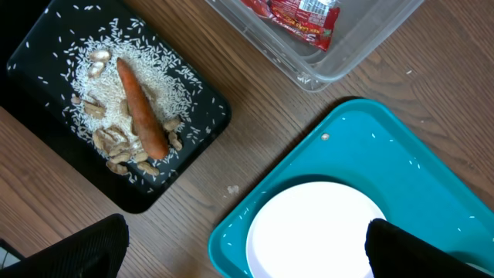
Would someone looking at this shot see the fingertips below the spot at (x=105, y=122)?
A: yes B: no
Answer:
A
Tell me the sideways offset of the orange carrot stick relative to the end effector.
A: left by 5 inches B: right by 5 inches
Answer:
A
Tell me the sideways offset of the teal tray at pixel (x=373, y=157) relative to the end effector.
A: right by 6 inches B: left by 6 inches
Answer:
A
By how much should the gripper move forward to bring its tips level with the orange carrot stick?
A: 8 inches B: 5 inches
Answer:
A
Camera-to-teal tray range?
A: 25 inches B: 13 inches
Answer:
B
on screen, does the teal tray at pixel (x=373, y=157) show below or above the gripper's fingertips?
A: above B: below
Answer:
A
